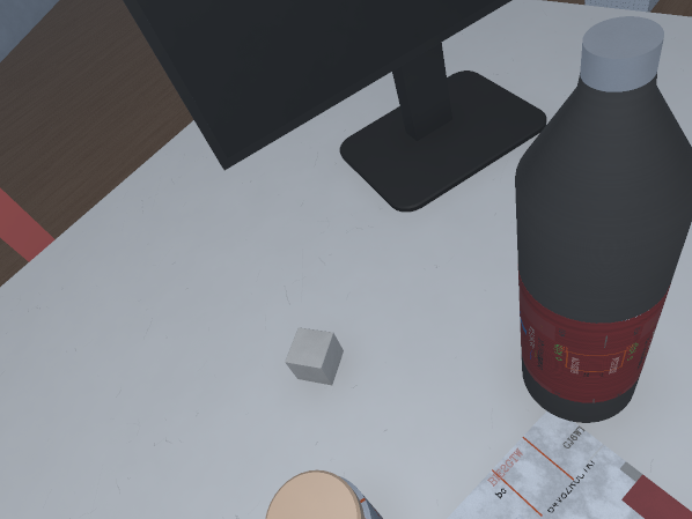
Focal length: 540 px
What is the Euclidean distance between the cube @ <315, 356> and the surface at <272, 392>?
6.8 cm
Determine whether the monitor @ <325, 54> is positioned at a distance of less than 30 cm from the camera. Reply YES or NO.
NO
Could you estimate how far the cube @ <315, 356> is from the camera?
49.5 cm
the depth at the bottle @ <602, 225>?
25.7 cm
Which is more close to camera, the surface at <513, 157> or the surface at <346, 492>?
The surface at <346, 492>
